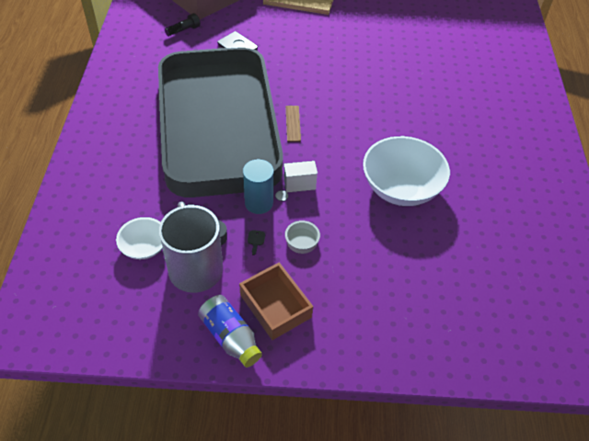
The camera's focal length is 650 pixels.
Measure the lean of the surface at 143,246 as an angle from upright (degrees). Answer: 90 deg.
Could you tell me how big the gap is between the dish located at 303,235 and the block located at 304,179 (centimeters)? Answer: 8.0 cm.
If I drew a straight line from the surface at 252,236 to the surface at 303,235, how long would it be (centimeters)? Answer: 8.4 cm.
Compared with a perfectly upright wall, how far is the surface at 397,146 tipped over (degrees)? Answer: 23 deg.
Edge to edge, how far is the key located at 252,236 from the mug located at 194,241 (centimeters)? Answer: 5.0 cm.
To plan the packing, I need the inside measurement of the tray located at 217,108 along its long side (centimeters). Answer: 34.0 cm.
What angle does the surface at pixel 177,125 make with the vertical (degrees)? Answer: 90 deg.
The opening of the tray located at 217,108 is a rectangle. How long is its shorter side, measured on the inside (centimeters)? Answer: 19.8 cm.
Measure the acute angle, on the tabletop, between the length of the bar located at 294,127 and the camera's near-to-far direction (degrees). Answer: 5 deg.
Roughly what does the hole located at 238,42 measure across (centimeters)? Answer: 2.6 cm.
